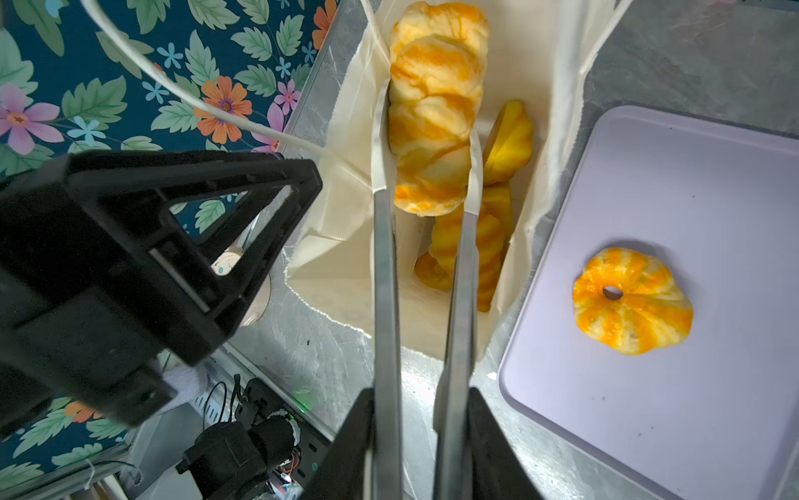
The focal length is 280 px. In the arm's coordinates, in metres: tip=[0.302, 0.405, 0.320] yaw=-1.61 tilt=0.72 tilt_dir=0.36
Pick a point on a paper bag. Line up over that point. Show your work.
Paper bag: at (328, 273)
Spot straight below the gripper: (415, 401)
Gap right in the image ≈ -0.078 m
Gap up in the image ≈ 0.047 m
Image right, in the arm's axes = (cos(yaw), sin(yaw)) = (cos(-1.61), sin(-1.61)) = (-0.039, -0.999)
Image up, in the arm's axes = (-sin(yaw), cos(yaw)) = (0.999, -0.039)
Move = gap right * image right + gap up * image up = -0.078 * (-0.039, -0.999) + 0.047 * (0.999, -0.039) = (0.050, 0.076) m
Goal = tip + move = (0.302, 0.405) + (0.050, 0.076) = (0.352, 0.481) m
Distance to move = sqrt(0.050^2 + 0.076^2) = 0.091 m
Lined up to begin with (within 0.02 m)? 0.091 >= 0.02, so no
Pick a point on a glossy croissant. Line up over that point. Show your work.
Glossy croissant: at (642, 321)
Spot straight below the gripper: (415, 401)
Gap right in the image ≈ 0.158 m
Gap up in the image ≈ 0.008 m
Image right, in the arm's axes = (cos(yaw), sin(yaw)) = (cos(-1.61), sin(-1.61)) = (-0.039, -0.999)
Image up, in the arm's axes = (-sin(yaw), cos(yaw)) = (0.999, -0.039)
Move = gap right * image right + gap up * image up = 0.158 * (-0.039, -0.999) + 0.008 * (0.999, -0.039) = (0.002, -0.158) m
Goal = tip + move = (0.302, 0.405) + (0.002, -0.158) = (0.304, 0.247) m
Distance to move = sqrt(0.002^2 + (-0.158)^2) = 0.158 m
Lined up to begin with (within 0.02 m)? 0.158 >= 0.02, so no
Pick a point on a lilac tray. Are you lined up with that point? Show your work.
Lilac tray: at (683, 190)
Spot straight below the gripper: (415, 401)
Gap right in the image ≈ 0.230 m
Gap up in the image ≈ 0.147 m
Image right, in the arm's axes = (cos(yaw), sin(yaw)) = (cos(-1.61), sin(-1.61)) = (-0.039, -0.999)
Image up, in the arm's axes = (-sin(yaw), cos(yaw)) = (0.999, -0.039)
Move = gap right * image right + gap up * image up = 0.230 * (-0.039, -0.999) + 0.147 * (0.999, -0.039) = (0.138, -0.236) m
Goal = tip + move = (0.302, 0.405) + (0.138, -0.236) = (0.440, 0.169) m
Distance to move = sqrt(0.138^2 + (-0.236)^2) = 0.273 m
Lined up (within 0.02 m)? 0.273 >= 0.02, so no
